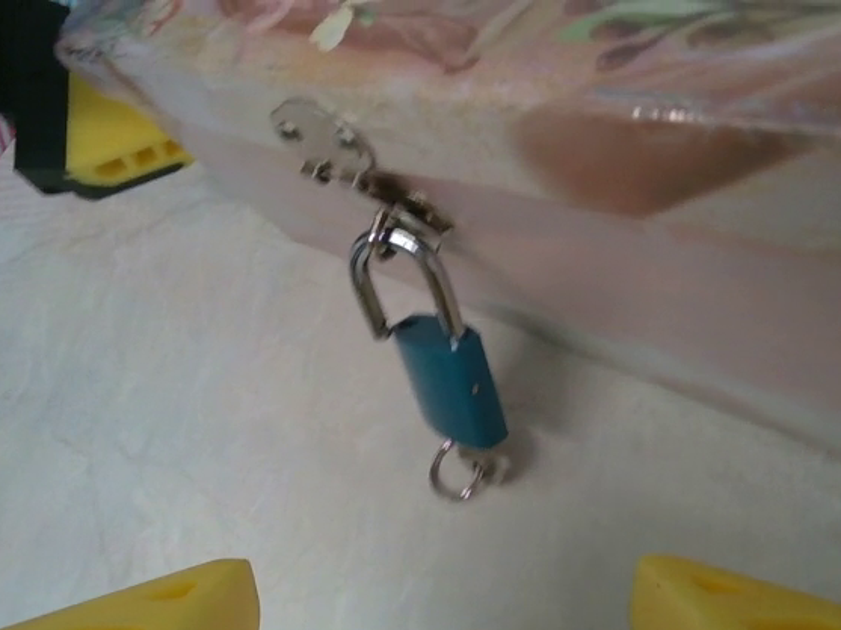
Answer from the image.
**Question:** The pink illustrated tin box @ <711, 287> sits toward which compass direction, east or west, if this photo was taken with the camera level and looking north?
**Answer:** east

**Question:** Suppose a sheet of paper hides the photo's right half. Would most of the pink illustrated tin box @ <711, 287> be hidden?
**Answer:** yes

